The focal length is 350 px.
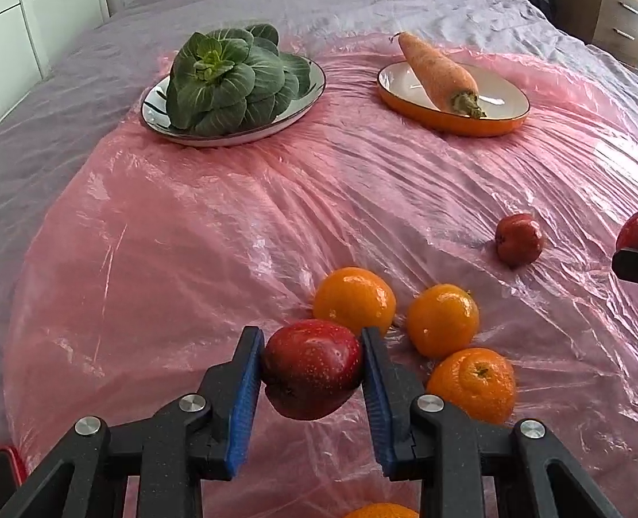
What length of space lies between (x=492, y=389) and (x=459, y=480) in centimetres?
9.3

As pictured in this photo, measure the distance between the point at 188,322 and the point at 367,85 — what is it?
31.7 centimetres

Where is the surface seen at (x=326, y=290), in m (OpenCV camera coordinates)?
(0.004, 0.015, 0.166)

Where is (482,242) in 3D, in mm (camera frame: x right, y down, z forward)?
(104, -10, 207)

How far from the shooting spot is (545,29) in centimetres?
70.2

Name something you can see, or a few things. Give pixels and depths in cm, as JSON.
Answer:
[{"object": "speckled red apple", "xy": [310, 369], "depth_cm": 9.6}]

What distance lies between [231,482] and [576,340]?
193 mm

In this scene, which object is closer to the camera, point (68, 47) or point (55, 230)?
point (55, 230)

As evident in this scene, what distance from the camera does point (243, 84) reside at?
0.797 feet

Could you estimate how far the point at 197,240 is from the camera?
187mm

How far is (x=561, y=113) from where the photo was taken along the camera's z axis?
0.326 meters

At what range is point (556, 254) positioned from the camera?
0.647 feet

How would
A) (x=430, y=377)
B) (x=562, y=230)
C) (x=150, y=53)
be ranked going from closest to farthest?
(x=430, y=377) < (x=562, y=230) < (x=150, y=53)

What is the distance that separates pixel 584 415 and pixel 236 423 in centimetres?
17.7

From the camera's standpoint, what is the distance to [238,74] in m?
0.243

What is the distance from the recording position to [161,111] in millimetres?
303

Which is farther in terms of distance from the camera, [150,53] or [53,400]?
[150,53]

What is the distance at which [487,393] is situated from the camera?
0.131 m
